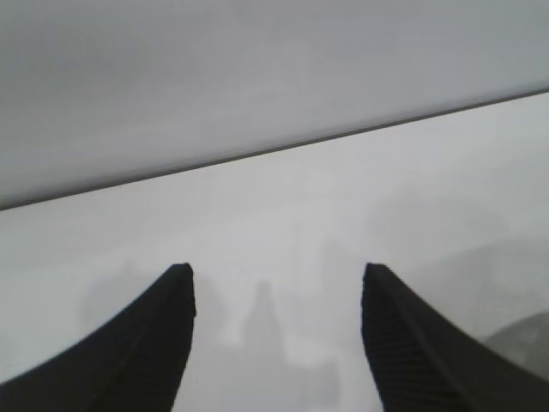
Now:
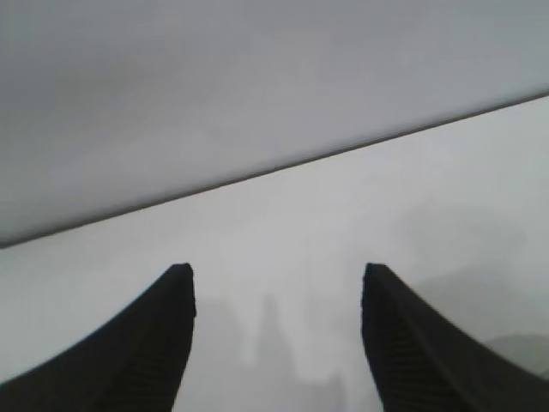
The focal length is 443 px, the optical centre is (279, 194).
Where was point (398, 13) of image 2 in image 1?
out of view
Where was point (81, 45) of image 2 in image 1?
out of view
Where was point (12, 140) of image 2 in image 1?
out of view
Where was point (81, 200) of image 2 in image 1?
[65, 171]
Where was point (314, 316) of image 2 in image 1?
[306, 307]
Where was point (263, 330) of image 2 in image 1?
[252, 319]
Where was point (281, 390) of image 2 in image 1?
[267, 382]
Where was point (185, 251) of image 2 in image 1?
[174, 232]
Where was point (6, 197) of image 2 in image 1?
out of view
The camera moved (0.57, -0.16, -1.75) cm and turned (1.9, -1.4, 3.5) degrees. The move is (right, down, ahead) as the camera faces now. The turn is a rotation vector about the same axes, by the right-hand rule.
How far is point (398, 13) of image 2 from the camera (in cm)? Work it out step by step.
Same point in image 1: out of view, so can't triangulate
Estimated depth ≈ 23.5 cm
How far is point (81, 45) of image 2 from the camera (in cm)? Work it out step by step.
Same point in image 1: out of view, so can't triangulate
Estimated depth ≈ 18.8 cm
